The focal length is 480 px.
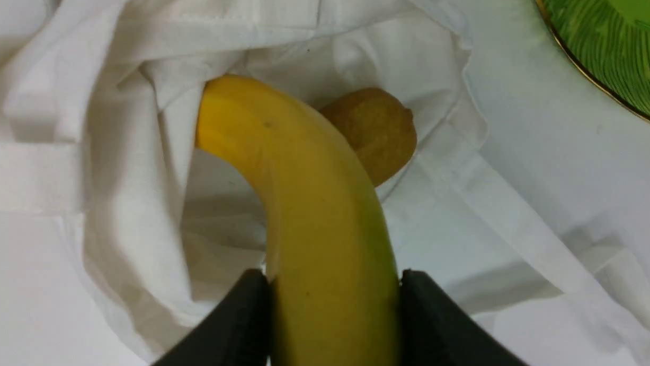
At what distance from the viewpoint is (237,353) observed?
0.081m

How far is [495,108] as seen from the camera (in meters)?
0.336

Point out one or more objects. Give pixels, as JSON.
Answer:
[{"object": "banana", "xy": [322, 202]}]

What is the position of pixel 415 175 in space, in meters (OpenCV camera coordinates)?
(0.063, -0.005, 0.335)

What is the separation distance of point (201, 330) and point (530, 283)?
31.2cm

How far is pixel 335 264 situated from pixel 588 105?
319mm

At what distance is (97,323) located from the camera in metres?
0.304

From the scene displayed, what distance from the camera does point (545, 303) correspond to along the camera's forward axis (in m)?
0.343

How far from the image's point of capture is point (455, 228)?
33.9 cm

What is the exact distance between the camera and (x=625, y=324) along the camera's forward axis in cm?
34.6

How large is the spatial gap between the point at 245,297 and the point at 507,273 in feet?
0.946

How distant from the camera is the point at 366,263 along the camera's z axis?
0.103 meters

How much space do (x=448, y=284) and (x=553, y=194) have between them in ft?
0.320

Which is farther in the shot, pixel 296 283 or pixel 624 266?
pixel 624 266

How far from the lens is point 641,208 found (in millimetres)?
351

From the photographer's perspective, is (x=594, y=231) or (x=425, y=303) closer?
(x=425, y=303)

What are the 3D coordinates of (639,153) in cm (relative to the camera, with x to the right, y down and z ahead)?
(23.0, -2.2, 35.2)
